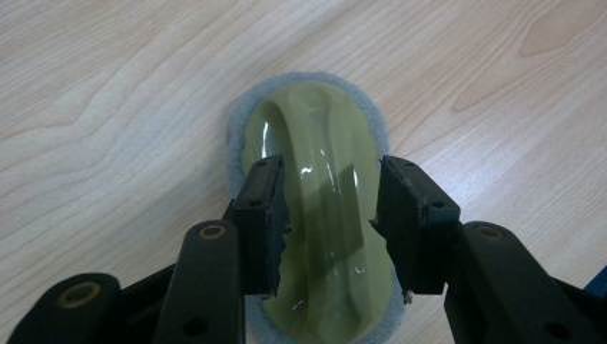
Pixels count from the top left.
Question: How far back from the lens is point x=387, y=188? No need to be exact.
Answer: 10 centimetres

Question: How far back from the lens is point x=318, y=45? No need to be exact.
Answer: 17 centimetres

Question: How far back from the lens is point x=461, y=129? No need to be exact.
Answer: 18 centimetres

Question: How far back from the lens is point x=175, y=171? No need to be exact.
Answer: 16 centimetres

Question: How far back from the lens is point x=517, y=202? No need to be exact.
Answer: 18 centimetres

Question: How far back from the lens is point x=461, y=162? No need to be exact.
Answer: 18 centimetres

